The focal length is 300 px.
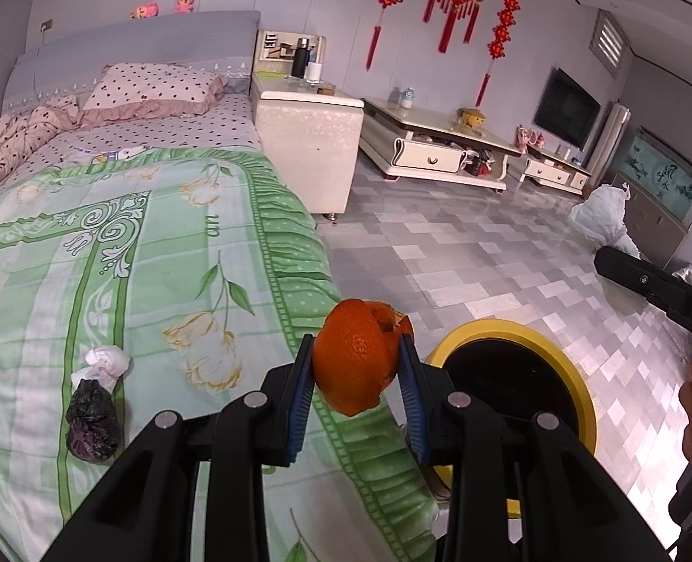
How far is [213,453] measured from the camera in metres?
0.06

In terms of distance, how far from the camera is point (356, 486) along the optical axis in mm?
228

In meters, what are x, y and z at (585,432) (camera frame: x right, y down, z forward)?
(0.310, 0.207, 0.265)

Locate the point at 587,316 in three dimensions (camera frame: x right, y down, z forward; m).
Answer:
(1.425, 0.233, 1.364)

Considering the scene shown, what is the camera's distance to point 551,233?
2.11 m

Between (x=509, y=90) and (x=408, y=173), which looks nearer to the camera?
(x=408, y=173)

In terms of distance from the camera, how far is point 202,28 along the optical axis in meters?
1.21

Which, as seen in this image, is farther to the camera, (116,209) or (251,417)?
(116,209)

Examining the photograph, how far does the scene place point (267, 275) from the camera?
0.41 meters

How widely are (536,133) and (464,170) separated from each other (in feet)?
5.80

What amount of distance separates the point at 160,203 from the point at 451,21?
2728 mm

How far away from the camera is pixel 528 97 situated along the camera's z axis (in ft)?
8.20

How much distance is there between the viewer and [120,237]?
41.8 cm

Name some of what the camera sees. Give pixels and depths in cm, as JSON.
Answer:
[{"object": "bright orange peel", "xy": [356, 362], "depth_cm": 9.7}, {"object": "green flowered bed", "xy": [159, 251], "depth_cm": 40.5}]

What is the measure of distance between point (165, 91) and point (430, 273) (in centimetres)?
158.0

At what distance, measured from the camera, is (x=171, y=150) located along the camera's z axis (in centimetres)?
74.0

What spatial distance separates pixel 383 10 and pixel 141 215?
2350 millimetres
